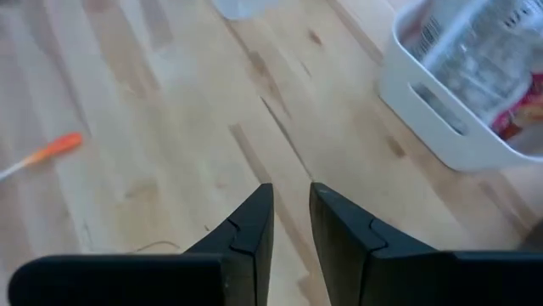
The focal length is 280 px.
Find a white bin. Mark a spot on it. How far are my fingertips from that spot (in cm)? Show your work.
Where the fingertips would meet: at (296, 198), depth ≈ 10.9 cm
White bin: at (472, 151), depth ≈ 20.3 cm
Ahead = object depth - fingertip depth = 20.3 - 10.9 = 9.4 cm
Right of the fingertips ≈ 14.0 cm
Down from the fingertips ≈ -1.8 cm
Straight-line distance = √(ahead² + right² + down²) = √(9.4² + 14.0² + (-1.8)²) = 17.0 cm
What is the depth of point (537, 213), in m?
0.231
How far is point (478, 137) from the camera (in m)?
0.187
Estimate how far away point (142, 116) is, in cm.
29.3
